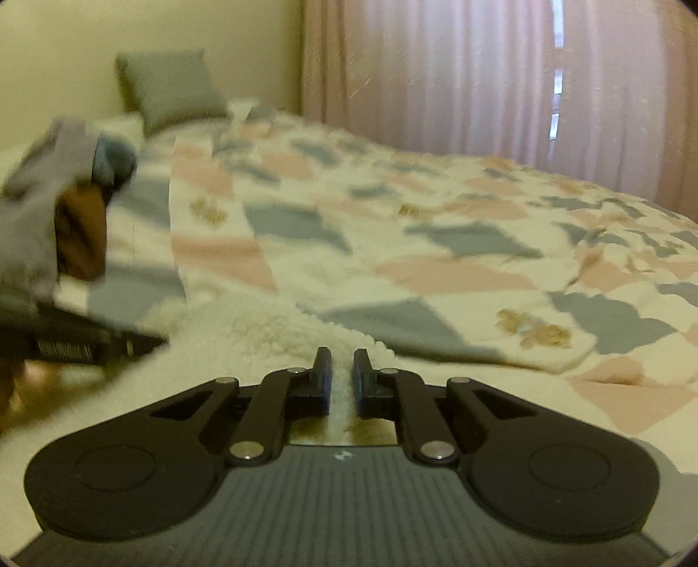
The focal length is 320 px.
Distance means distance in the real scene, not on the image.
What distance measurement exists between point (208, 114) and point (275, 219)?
92.4 cm

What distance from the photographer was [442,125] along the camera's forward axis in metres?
1.586

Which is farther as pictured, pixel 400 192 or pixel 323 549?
pixel 400 192

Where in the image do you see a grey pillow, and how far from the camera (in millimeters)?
(169,82), 922 millimeters

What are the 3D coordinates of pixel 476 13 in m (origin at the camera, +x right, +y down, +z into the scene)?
(0.697, -1.375, 1.165)

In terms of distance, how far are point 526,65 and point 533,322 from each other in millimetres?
1641

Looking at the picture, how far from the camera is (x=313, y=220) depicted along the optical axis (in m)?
0.476

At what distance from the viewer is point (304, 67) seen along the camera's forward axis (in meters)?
1.735

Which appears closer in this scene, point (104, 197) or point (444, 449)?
point (444, 449)

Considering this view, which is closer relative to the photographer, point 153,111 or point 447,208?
point 447,208

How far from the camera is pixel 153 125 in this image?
88.7 centimetres

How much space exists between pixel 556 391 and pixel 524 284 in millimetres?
156

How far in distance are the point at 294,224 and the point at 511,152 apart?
4.948ft

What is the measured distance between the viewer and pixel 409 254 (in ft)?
1.368

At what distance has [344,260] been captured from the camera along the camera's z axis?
0.386m

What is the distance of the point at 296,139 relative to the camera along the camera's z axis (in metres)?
0.897

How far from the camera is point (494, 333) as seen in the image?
260mm

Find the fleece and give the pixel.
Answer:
(244, 331)

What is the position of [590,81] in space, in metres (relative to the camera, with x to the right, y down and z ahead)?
(1.258, -0.998, 1.057)
